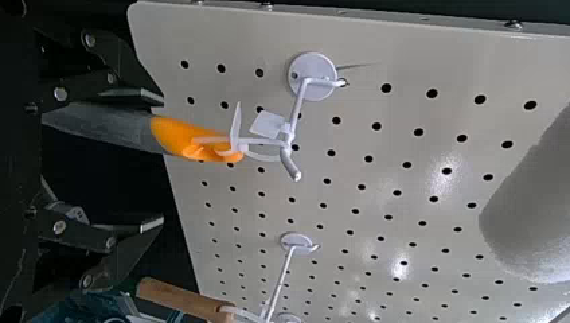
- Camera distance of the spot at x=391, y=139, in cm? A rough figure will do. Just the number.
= 21
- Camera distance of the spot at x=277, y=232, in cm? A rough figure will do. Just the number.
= 30
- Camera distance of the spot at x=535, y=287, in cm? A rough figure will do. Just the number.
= 27
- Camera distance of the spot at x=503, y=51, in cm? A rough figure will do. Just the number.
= 17
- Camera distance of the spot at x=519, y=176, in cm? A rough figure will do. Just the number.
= 12
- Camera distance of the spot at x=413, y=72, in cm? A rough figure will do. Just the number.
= 18
